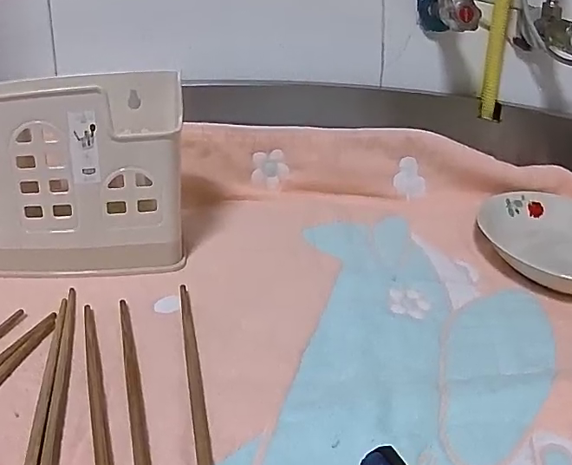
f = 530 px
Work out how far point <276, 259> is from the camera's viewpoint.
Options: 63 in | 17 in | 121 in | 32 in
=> 17 in
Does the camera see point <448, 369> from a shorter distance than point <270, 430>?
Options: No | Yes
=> No
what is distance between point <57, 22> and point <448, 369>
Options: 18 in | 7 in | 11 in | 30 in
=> 18 in
